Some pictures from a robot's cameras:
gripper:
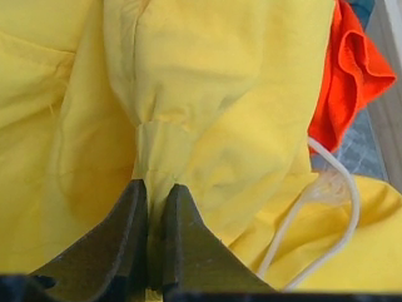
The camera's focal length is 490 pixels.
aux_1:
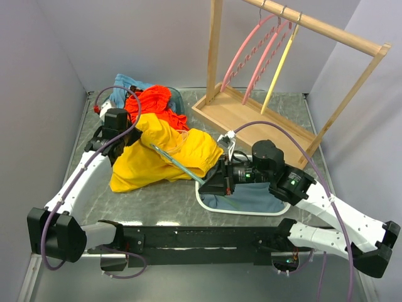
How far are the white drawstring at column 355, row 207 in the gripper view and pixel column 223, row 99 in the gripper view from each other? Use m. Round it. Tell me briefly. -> About 0.19 m, straight-line.
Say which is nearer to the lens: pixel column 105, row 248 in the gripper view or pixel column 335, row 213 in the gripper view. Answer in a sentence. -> Pixel column 105, row 248 in the gripper view is in front.
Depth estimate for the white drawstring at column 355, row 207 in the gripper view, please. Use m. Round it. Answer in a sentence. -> It's 0.32 m away.
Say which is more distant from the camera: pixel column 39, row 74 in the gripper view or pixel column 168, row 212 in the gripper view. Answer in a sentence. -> It would be pixel column 39, row 74 in the gripper view.
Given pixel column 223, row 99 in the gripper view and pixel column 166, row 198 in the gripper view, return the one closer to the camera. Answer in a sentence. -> It looks like pixel column 166, row 198 in the gripper view is nearer.
